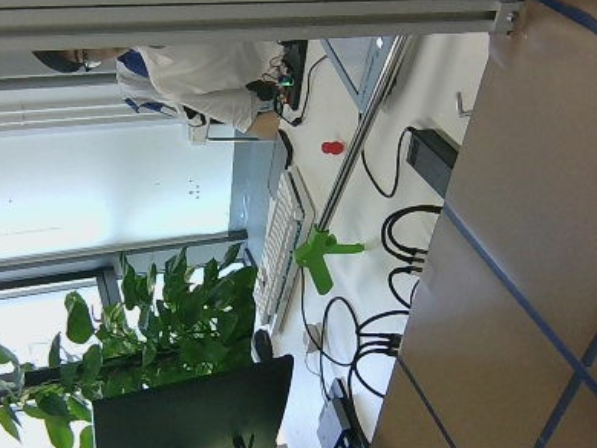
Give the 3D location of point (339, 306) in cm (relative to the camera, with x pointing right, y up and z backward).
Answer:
(7.2, -14.7, -126.5)

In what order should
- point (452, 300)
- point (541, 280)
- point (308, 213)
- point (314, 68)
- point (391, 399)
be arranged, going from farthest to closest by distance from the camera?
point (308, 213)
point (314, 68)
point (391, 399)
point (452, 300)
point (541, 280)

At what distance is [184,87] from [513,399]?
3.919ft

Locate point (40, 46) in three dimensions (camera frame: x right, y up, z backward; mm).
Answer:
(-178, 123, -491)

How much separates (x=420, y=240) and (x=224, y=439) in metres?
0.49

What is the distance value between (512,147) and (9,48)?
1.405ft

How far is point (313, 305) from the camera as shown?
1.38 metres

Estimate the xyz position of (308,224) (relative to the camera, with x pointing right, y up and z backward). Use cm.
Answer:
(1.9, 0.0, -134.6)

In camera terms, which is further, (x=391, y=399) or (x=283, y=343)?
(x=283, y=343)

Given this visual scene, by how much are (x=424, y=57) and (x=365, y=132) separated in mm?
120

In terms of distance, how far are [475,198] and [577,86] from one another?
0.574ft

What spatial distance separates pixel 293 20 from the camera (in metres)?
0.54

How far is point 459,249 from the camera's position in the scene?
29.61 inches

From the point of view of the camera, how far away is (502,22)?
2.003 ft

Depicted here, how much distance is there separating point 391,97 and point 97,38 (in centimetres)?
57.4

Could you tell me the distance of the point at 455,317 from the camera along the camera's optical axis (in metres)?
0.78

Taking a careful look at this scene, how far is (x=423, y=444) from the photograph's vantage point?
2.897 feet

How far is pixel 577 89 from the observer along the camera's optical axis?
0.57 metres

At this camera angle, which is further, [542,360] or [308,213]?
[308,213]

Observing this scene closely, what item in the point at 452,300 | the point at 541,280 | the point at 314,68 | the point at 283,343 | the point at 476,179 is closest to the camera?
the point at 541,280

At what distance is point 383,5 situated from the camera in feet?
1.85

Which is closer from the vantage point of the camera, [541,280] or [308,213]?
[541,280]

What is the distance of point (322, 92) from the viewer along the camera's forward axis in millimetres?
1215
